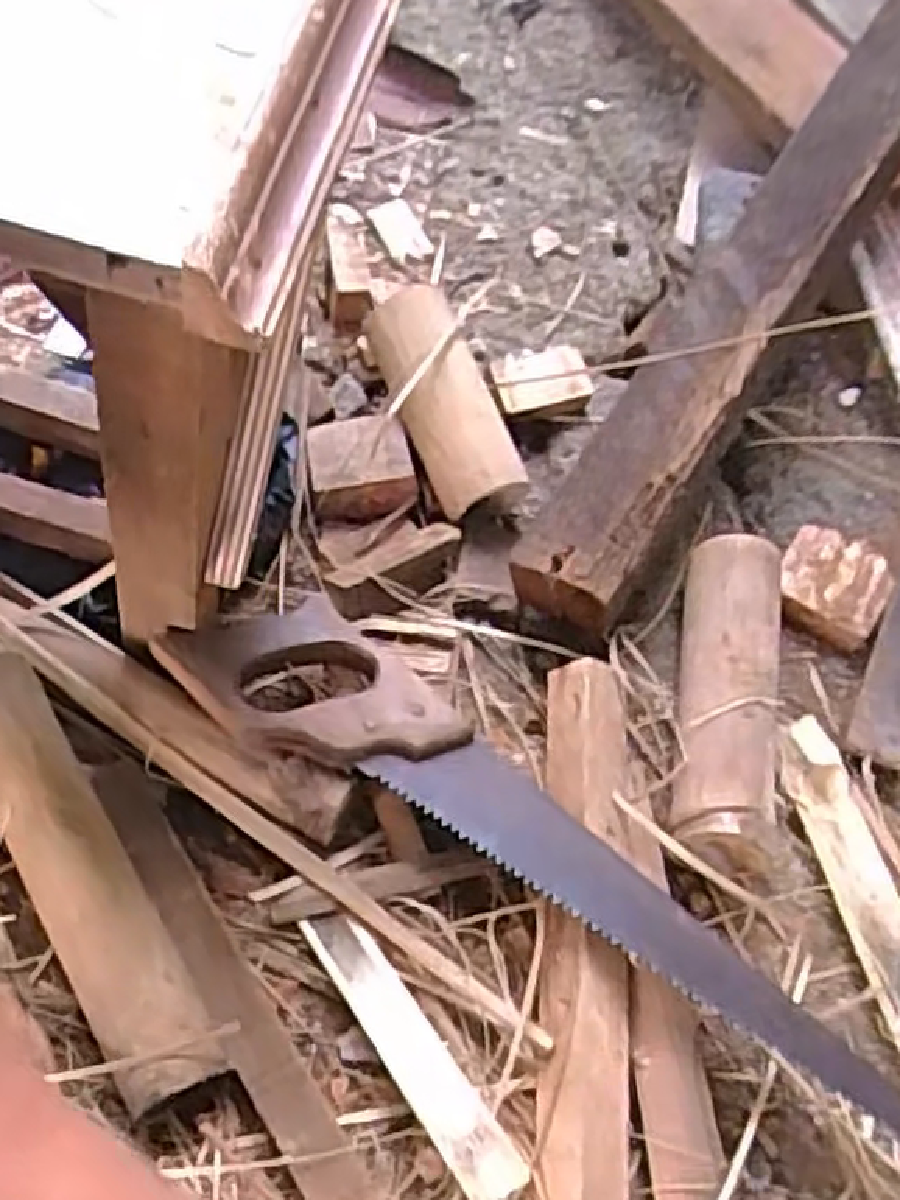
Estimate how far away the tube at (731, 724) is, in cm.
55.8
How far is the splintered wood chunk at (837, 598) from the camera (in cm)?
62.2
